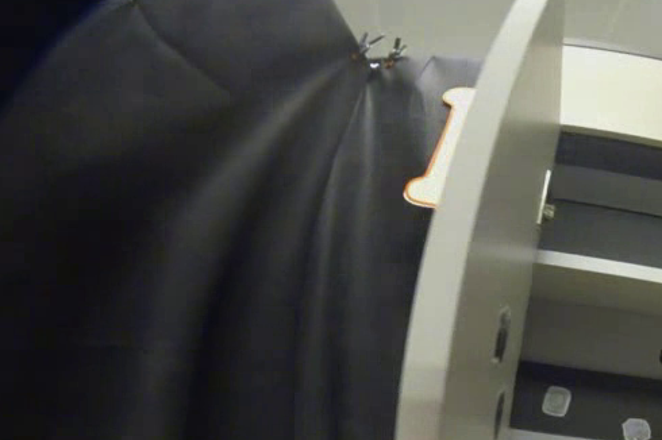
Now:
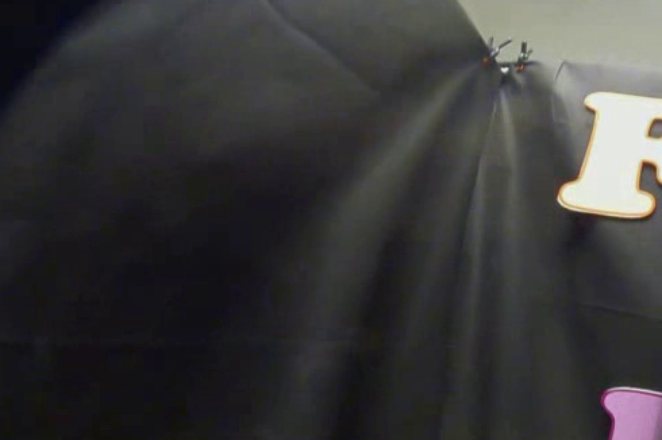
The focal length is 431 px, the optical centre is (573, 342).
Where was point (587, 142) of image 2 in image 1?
[439, 137]
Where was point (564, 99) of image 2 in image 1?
[424, 94]
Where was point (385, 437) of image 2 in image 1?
[236, 436]
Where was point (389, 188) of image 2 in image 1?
[236, 189]
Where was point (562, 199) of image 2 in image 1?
[408, 194]
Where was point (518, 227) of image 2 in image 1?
[368, 223]
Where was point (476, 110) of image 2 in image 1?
[336, 107]
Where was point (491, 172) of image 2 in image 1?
[345, 168]
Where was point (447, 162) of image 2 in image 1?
[299, 160]
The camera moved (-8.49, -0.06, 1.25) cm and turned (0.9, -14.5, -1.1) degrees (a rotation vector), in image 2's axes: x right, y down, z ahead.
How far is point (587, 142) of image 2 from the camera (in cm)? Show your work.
In image 1: (439, 137)
Lens distortion: too large to triangulate
Depth ≈ 75.0 cm
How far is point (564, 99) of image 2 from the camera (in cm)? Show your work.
In image 1: (424, 94)
Lens distortion: too large to triangulate
Depth ≈ 76.4 cm
